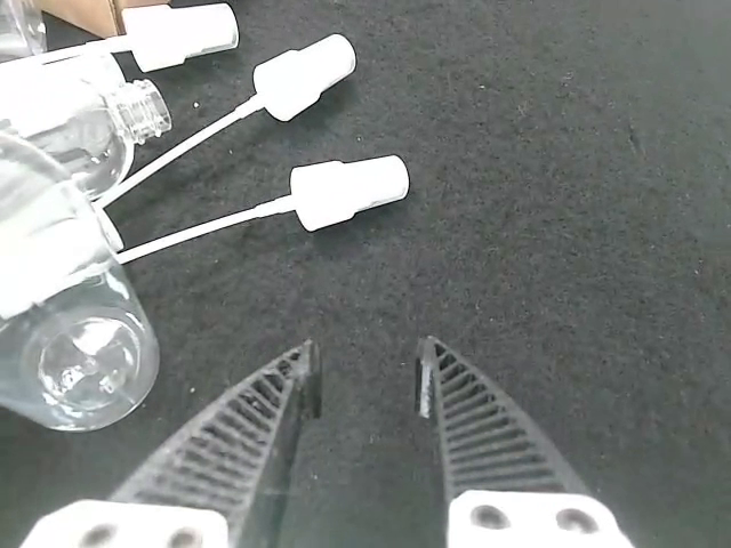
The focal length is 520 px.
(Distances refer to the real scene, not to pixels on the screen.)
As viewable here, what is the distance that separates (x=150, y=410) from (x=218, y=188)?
0.082 meters

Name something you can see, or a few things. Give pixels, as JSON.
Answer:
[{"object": "bottle", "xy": [74, 355]}]

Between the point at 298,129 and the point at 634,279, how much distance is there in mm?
150

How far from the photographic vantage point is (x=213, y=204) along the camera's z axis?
0.192 metres

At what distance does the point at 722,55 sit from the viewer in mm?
280

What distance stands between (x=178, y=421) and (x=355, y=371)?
5.9 cm

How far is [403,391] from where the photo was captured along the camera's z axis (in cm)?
17.9

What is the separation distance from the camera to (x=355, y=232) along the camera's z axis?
199 mm

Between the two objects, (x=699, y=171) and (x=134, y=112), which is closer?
(x=134, y=112)

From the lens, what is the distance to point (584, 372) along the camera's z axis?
19.4 centimetres

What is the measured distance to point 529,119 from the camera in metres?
0.236

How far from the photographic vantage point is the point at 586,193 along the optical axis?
0.226 meters

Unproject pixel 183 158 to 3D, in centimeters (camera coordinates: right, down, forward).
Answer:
(-6.6, -4.2, 19.7)

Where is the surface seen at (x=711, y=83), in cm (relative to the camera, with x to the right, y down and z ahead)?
(18.2, -9.6, 26.9)

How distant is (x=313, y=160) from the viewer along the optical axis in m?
0.207

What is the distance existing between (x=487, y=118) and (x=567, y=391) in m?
0.121
